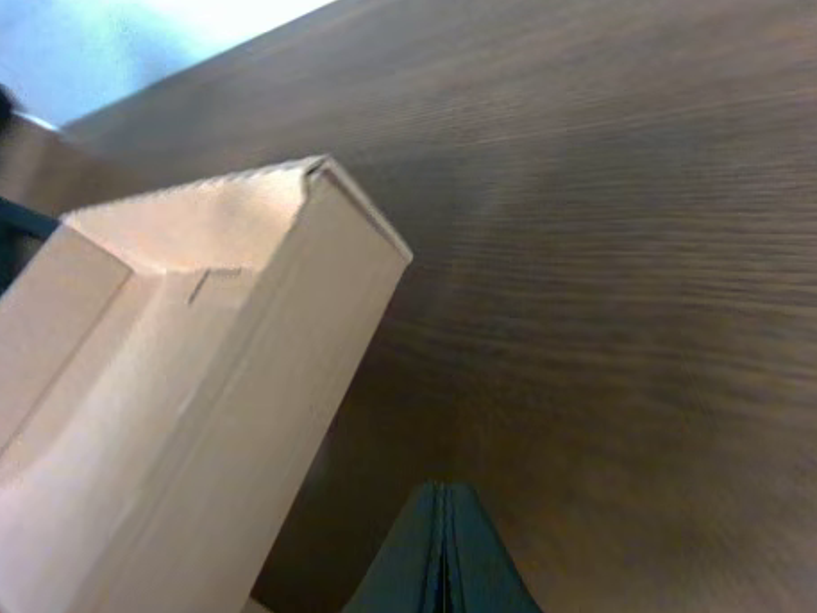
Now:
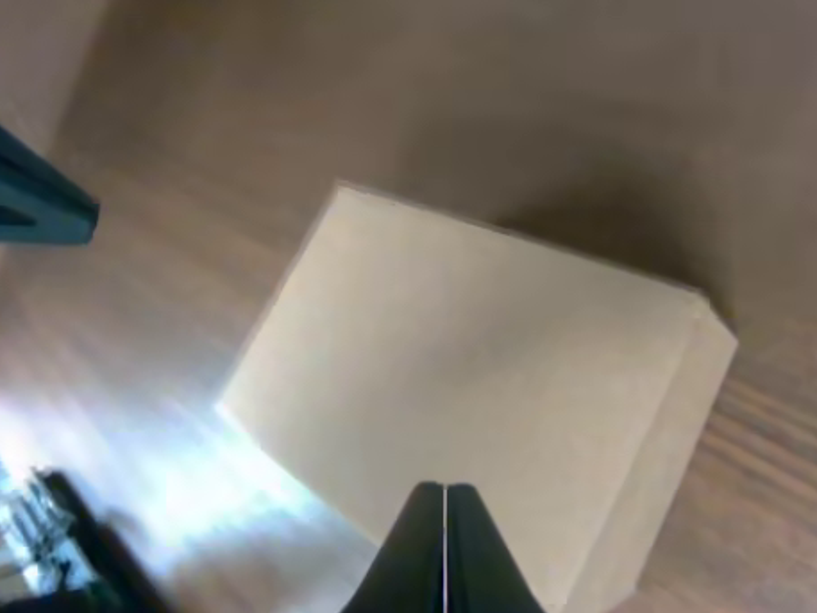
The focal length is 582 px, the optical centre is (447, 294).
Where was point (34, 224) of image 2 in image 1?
moved
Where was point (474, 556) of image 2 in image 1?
on the gripper
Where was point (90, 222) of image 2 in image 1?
moved
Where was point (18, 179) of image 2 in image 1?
moved
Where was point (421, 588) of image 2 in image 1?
on the gripper
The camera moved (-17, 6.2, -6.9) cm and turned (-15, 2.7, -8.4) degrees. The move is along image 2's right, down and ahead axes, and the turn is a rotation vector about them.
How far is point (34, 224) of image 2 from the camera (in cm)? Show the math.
Same point in image 1: it moved, so can't triangulate
Estimated depth ≈ 19.4 cm
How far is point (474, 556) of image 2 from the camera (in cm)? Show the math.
Same point in image 1: it moves with the camera, so can't triangulate
Estimated depth ≈ 6.8 cm
